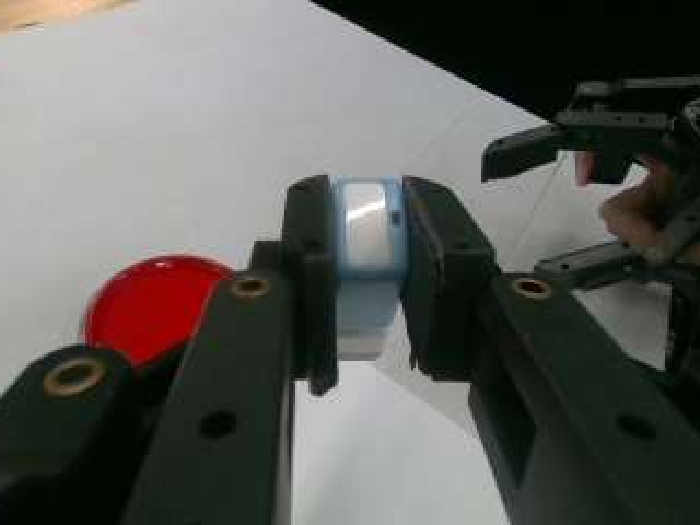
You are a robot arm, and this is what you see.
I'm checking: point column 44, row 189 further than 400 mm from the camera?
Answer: No
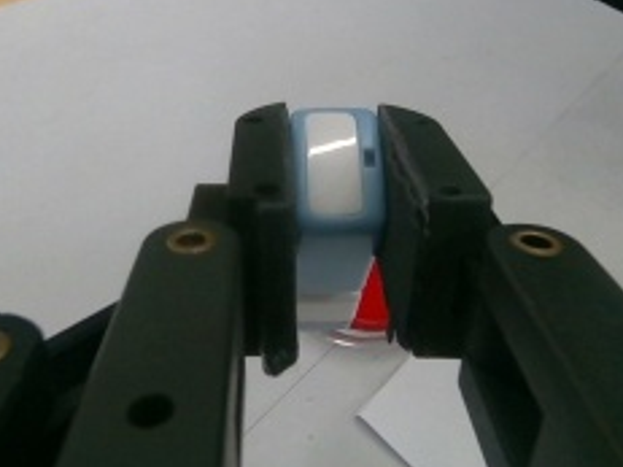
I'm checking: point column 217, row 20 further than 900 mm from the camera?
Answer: No
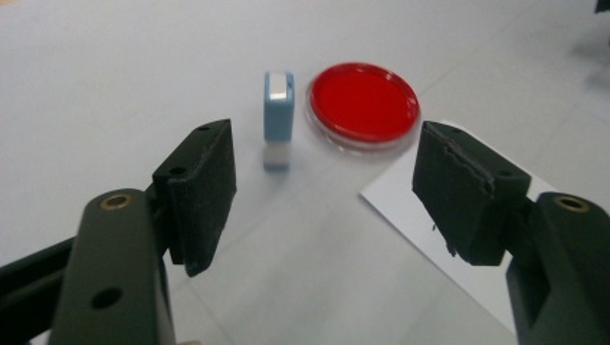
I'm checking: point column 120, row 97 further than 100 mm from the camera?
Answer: Yes
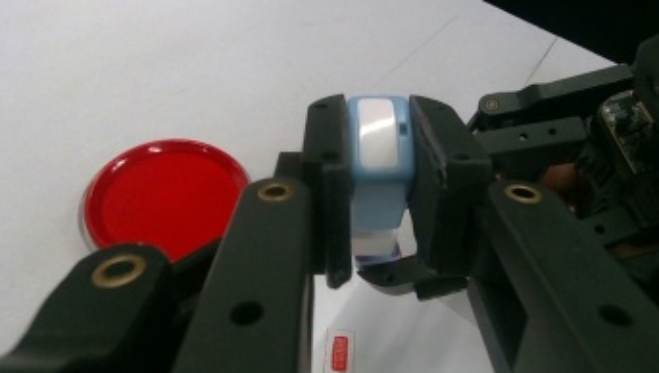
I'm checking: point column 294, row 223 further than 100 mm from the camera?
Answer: No
